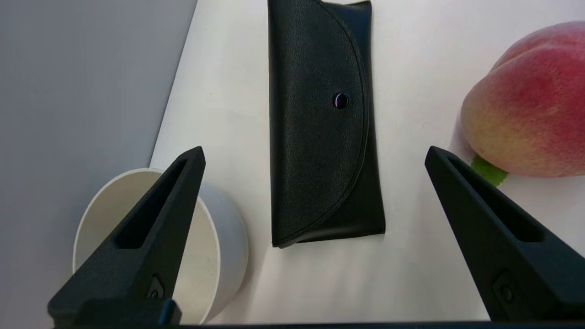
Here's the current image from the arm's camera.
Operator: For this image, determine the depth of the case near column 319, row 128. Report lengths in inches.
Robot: 7.1 inches
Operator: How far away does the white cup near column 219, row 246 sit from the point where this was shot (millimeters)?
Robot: 169 millimeters
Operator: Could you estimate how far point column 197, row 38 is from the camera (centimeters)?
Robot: 26.5 centimeters
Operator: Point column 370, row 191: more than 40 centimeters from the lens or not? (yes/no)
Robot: no
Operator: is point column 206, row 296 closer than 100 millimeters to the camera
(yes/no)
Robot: no
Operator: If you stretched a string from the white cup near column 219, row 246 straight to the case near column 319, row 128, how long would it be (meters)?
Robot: 0.092 meters
